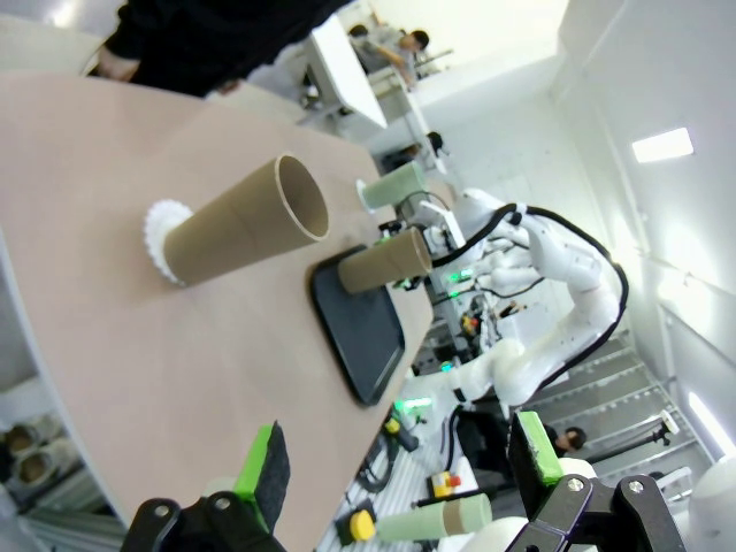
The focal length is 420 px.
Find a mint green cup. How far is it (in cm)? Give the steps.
Location: (405, 181)
Edge pixels: (365, 202), (423, 173)
Span in the image = √((423 - 365)² + (202 - 173)²) = 65 px
Real span ≈ 16.7 cm
Distance from the camera = focal length × real span / span in the image = 420 × 16.7 / 65 = 107.9 cm
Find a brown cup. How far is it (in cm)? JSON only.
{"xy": [271, 213], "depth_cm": 33.7}
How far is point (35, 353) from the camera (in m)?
0.235
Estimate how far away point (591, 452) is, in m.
3.477
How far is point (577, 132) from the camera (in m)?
4.656
